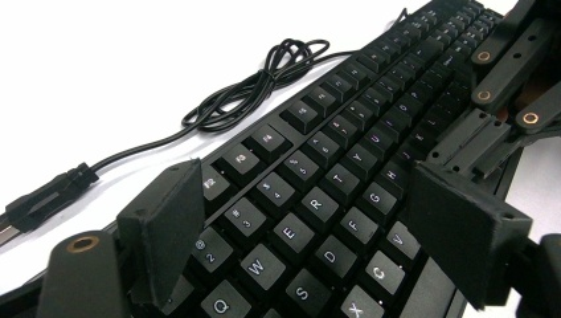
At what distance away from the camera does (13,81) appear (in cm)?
16.9

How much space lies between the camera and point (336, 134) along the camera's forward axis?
0.520ft

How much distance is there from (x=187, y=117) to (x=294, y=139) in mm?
67

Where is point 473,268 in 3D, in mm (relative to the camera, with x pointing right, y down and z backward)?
(46, 26, -67)

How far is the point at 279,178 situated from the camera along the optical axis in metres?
0.13

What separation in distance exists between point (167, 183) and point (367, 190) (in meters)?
0.10

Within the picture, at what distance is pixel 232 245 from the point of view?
0.11 m

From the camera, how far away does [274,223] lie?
12.6 centimetres

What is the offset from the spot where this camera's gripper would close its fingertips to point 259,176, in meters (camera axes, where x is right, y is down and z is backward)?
(-0.019, 0.001, -0.023)

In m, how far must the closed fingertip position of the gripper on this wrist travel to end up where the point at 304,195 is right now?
0.03

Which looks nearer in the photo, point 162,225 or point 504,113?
point 162,225

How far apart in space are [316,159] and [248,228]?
0.05 m

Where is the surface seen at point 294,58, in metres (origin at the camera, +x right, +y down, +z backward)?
(0.010, -0.075, -0.216)

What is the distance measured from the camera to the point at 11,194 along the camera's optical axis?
131 mm

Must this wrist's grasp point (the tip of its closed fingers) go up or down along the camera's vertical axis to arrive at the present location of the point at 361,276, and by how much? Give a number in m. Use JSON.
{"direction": "down", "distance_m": 0.040}

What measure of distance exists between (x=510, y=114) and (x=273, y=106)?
0.14 meters

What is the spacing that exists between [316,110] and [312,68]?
0.07 metres

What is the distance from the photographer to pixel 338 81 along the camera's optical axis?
0.18m

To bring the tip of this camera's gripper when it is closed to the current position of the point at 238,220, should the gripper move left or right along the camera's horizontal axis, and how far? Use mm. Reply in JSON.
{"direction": "left", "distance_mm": 27}

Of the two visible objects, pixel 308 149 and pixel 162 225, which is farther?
pixel 308 149

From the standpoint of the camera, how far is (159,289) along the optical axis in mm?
65

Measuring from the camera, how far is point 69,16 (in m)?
0.21

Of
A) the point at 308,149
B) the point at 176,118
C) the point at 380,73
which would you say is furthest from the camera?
the point at 380,73

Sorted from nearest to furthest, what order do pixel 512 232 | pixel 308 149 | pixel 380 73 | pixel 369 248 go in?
pixel 512 232
pixel 369 248
pixel 308 149
pixel 380 73

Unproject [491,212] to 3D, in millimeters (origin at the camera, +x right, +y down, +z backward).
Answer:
(46, 12, -62)

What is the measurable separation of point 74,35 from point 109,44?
0.03m

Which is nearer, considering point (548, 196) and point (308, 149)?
point (308, 149)
